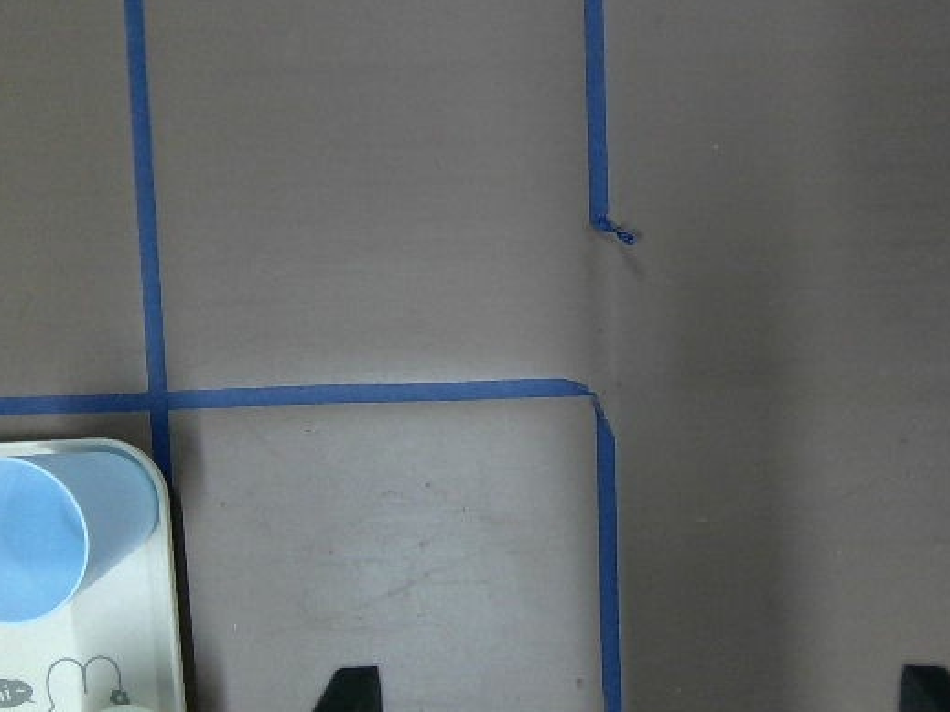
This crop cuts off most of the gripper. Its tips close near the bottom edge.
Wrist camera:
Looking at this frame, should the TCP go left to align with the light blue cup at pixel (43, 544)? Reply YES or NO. YES
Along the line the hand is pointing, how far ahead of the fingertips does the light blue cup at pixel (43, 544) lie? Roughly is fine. 27 cm
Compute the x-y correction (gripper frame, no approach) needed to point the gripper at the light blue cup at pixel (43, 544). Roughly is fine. left 29 cm / down 6 cm
